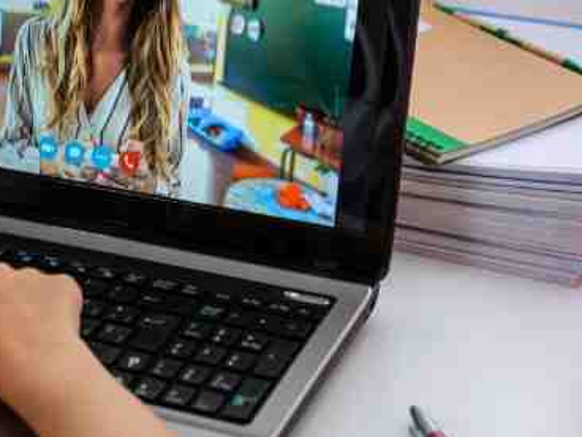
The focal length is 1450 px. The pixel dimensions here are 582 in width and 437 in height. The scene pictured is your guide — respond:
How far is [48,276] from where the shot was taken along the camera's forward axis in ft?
2.62

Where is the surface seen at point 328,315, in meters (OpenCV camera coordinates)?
(0.02, 0.05, 0.81)

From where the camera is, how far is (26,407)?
69 cm

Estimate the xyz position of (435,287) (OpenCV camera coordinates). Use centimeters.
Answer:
(9, 4, 91)

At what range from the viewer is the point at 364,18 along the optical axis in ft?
2.67

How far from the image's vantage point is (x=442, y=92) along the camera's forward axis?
3.20 feet

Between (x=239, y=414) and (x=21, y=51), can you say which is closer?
(x=239, y=414)

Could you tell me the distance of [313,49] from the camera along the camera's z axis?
83 cm

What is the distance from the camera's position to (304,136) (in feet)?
2.76

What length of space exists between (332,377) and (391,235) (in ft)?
0.29

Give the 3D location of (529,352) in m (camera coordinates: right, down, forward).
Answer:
(0.13, 0.08, 0.84)

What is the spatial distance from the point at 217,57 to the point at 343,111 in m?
0.08

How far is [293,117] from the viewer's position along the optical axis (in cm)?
84

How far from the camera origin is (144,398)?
2.38ft

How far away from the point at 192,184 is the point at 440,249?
6.9 inches

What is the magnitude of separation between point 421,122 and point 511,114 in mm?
64

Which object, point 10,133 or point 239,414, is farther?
point 10,133

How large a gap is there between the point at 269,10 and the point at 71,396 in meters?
0.27

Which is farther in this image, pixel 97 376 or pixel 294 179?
pixel 294 179

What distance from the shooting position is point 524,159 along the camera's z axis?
0.90 m

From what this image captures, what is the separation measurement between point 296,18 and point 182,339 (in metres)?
0.20
